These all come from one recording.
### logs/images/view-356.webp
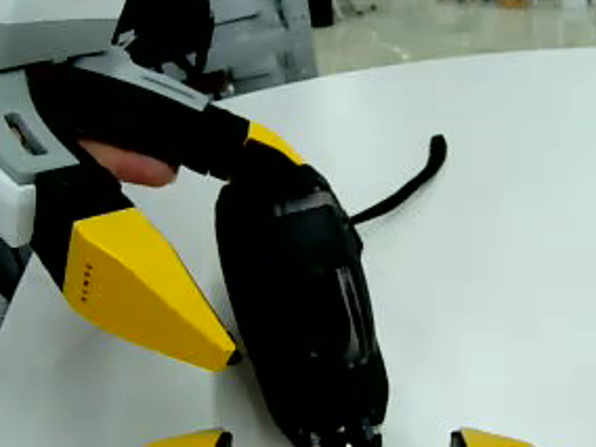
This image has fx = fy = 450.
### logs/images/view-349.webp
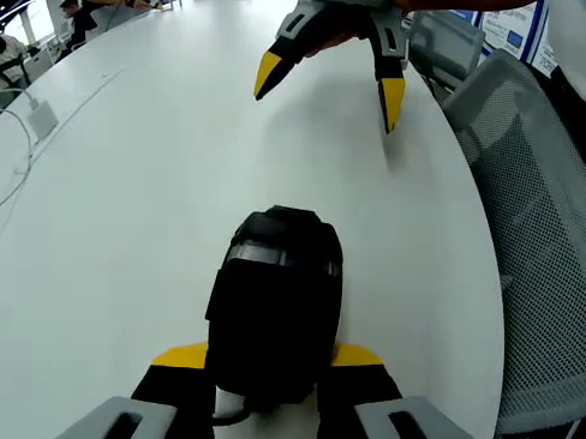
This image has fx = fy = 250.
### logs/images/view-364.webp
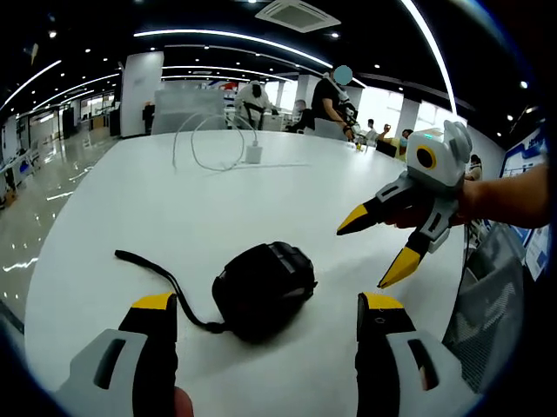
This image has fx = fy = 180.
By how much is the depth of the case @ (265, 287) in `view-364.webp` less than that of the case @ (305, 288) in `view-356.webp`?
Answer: 0.9 inches
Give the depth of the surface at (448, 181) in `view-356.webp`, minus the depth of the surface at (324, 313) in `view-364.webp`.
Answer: 3.8 inches
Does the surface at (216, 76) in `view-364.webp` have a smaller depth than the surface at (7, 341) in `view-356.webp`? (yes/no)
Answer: no
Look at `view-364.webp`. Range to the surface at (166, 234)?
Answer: 9.7 inches
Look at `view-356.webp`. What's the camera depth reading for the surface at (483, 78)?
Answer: 16.4 inches
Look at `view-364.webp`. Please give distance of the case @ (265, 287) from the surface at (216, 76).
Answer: 276.1 inches
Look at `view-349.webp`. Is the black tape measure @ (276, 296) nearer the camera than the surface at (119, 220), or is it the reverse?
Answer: the black tape measure @ (276, 296)
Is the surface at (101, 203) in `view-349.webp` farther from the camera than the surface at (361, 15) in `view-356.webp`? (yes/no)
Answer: no
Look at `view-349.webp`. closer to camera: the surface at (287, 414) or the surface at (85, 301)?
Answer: the surface at (287, 414)
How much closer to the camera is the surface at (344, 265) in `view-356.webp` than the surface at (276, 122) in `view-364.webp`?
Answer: 116.2 inches
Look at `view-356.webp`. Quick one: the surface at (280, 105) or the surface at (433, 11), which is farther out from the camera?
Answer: the surface at (433, 11)
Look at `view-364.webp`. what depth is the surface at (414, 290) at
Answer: 8.3 inches
